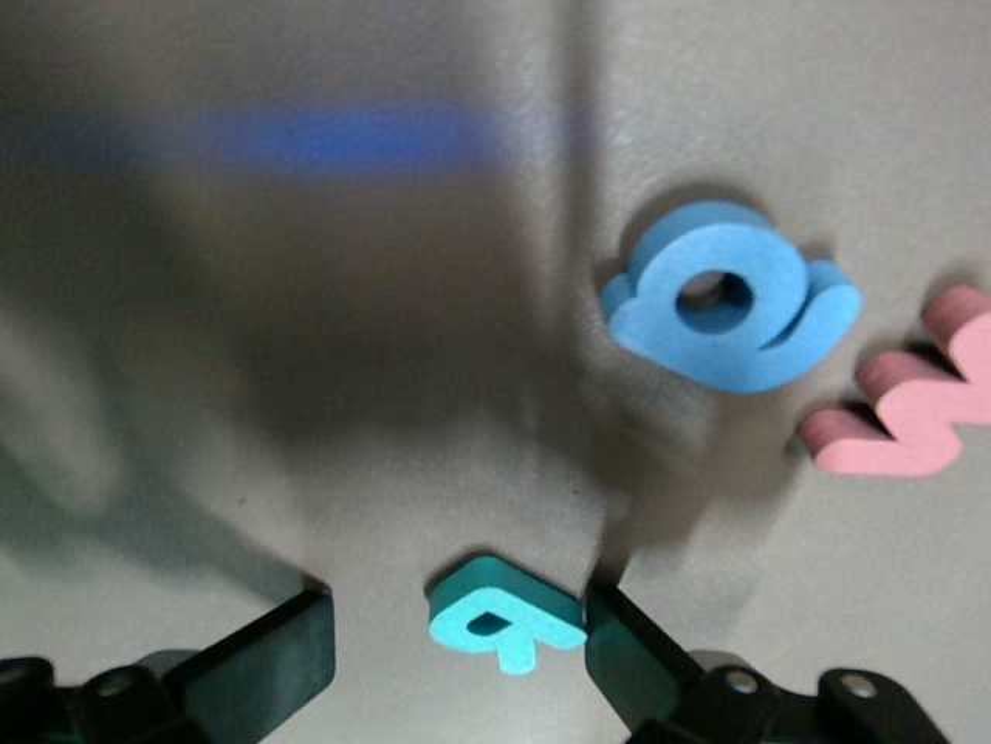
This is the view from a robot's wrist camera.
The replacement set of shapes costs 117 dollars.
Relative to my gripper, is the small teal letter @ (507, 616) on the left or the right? right
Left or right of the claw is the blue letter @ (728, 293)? right
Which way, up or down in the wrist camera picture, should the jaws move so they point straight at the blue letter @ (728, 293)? up
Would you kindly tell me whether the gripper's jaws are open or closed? The gripper's jaws are open.
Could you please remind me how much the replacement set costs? 117 dollars
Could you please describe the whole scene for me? Three colourful pieces shaped like letters or numbers, one blue, one pink and one teal, rest on a plain greyish surface. The two dark jaws of a gripper reach in from the bottom, with the teal piece between them. Broad shadows and a streak of blue light fall across the surface.
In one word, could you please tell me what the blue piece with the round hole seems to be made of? Foam
